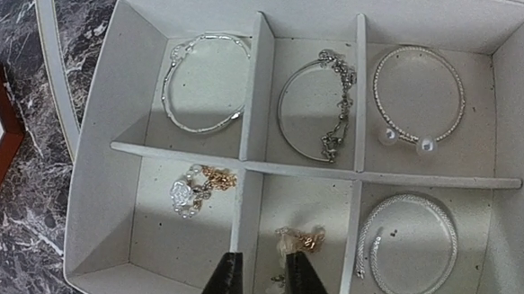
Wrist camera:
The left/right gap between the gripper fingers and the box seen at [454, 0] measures 8.9 cm to the right.
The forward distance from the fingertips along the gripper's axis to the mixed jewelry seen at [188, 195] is 7.3 cm.
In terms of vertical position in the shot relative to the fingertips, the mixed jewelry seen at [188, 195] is further up.
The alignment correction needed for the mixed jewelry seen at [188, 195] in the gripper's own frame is 4.5 cm to the left and 3.5 cm down.
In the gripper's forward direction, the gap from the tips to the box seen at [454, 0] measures 6.7 cm.
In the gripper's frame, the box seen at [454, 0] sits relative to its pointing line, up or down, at 8.1 cm up.
